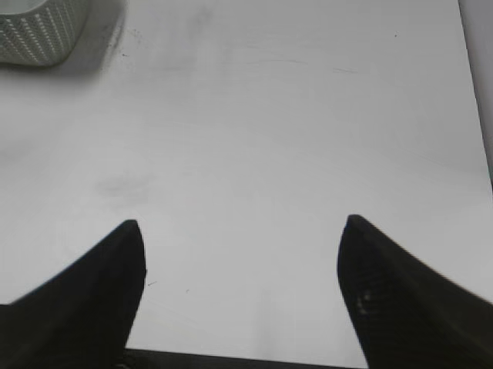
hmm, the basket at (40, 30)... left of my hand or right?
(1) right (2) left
2

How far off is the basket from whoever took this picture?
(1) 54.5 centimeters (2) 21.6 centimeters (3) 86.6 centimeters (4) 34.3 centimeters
4

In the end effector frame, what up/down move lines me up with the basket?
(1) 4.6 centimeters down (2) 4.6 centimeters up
2

